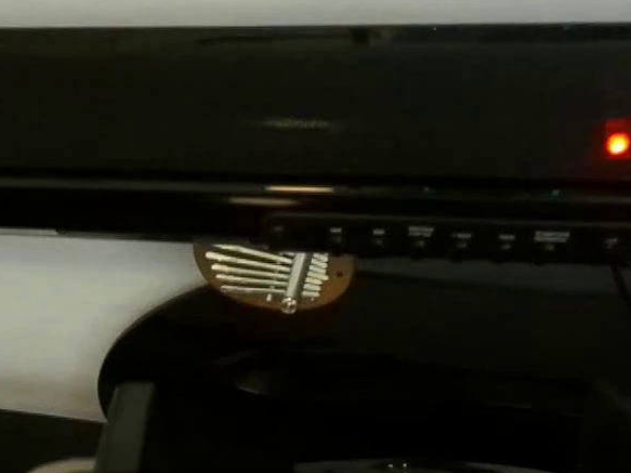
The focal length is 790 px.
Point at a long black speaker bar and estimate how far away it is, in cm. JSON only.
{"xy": [520, 143], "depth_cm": 23.9}
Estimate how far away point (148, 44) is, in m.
0.274
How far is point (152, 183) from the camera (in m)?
0.258
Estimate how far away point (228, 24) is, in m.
0.304
